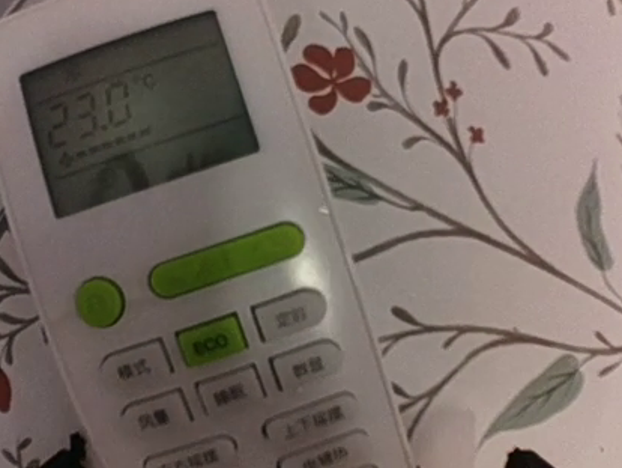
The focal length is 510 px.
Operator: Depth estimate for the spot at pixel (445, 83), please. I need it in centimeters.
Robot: Approximately 10.8cm.
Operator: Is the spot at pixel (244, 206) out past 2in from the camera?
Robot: Yes.
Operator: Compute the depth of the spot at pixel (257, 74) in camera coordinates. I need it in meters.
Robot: Approximately 0.085m.
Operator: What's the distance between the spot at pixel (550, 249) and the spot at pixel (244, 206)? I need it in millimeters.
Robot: Approximately 75mm.
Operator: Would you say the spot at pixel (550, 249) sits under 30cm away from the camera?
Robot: Yes.
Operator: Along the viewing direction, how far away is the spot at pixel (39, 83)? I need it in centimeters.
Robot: Approximately 7.8cm.
